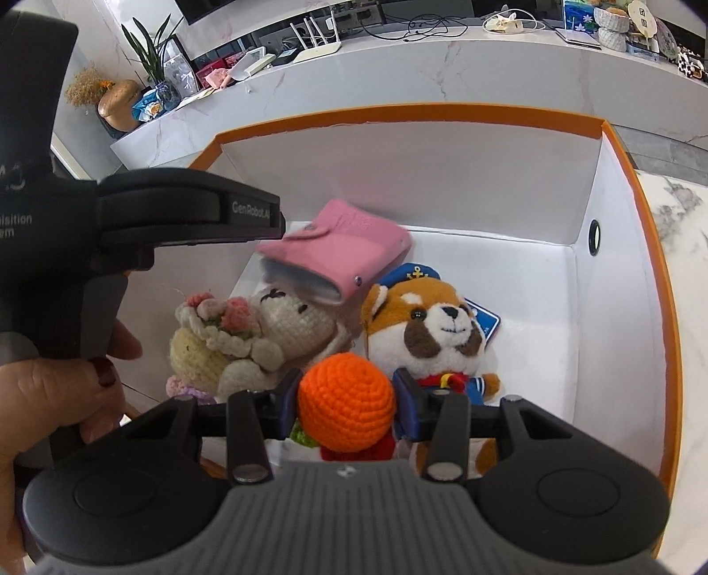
Identify whichever of point (169, 291) and the red panda plush at (432, 330) lies farther from the camera.
point (169, 291)

I'm wondering how far the cream crochet bunny at (248, 336) is from the red panda plush at (432, 330). Answer in metres. Just the number.
0.105

What depth does the camera see the cream crochet bunny at (248, 336) at (metres)? Just the number.
0.189

Does point (146, 228) sit beyond the 0.05m mark from the camera?
Yes.

Can you tell how far the orange crochet ball at (345, 409) is from the camera (metres)? Just the number.
0.107

